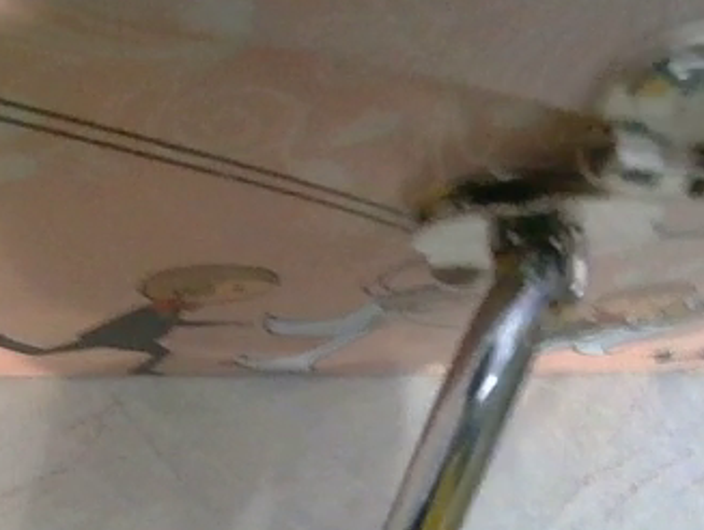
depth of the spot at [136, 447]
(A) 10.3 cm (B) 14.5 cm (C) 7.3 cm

(A) 10.3 cm

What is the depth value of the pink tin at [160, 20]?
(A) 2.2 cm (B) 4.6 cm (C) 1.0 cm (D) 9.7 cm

(B) 4.6 cm

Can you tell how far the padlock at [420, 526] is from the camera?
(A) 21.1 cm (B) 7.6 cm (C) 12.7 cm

(B) 7.6 cm

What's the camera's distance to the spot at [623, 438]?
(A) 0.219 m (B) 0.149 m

(B) 0.149 m

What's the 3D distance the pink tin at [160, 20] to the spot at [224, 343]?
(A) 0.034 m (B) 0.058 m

(B) 0.058 m

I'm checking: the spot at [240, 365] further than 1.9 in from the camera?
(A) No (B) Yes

(B) Yes

